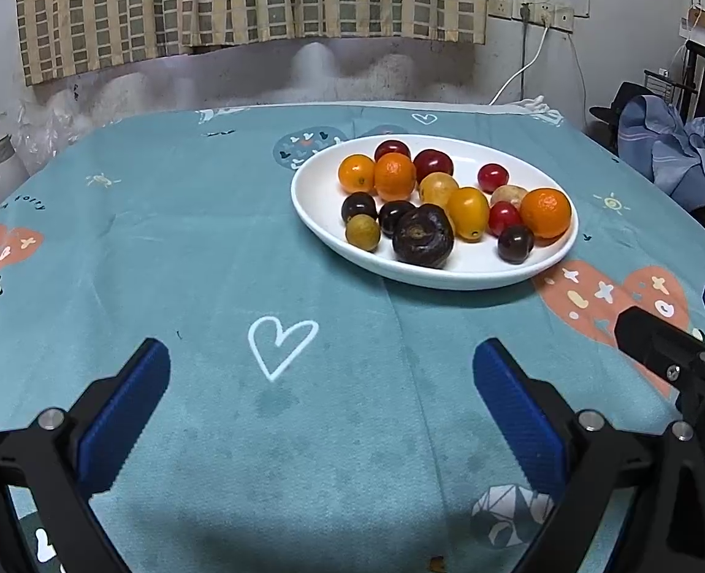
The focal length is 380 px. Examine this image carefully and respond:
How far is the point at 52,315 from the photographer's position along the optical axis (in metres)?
0.211

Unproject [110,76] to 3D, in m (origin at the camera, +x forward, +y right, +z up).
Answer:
(0.866, -0.762, 0.639)

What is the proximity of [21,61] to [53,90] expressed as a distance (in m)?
0.197

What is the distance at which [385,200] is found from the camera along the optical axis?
1.087 ft

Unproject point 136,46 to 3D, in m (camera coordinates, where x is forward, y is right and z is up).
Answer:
(0.740, -0.582, 0.633)

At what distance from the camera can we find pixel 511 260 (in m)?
0.271

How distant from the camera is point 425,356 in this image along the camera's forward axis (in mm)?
218

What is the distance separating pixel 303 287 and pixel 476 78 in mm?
1086

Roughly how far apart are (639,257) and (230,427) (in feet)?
1.181

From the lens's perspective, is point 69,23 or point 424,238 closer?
point 424,238

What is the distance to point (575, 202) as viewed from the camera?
35.3 centimetres

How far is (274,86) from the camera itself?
3.232 feet

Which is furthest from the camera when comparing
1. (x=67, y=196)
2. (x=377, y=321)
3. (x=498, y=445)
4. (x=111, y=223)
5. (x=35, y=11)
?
(x=35, y=11)

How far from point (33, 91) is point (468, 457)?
59.79 inches

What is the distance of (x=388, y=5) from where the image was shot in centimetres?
81.7

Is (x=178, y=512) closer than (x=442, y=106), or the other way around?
(x=178, y=512)

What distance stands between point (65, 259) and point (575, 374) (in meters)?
0.398

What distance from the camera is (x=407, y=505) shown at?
151 millimetres

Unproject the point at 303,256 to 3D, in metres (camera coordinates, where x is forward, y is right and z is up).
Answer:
(0.286, -0.037, 0.023)

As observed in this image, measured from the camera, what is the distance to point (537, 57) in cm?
96.8

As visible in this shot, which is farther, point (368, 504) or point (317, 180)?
point (317, 180)

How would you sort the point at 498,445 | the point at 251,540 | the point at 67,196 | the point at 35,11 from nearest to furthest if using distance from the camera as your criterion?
1. the point at 251,540
2. the point at 498,445
3. the point at 67,196
4. the point at 35,11

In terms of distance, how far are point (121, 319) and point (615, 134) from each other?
1.329 metres
